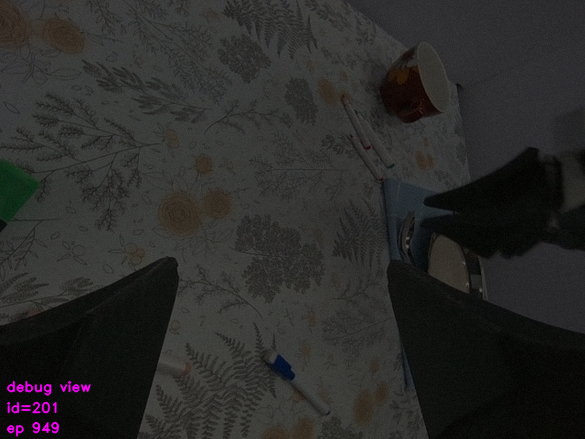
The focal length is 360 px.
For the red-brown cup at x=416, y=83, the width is 11.6 centimeters.
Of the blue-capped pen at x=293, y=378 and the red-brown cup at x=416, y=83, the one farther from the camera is the red-brown cup.
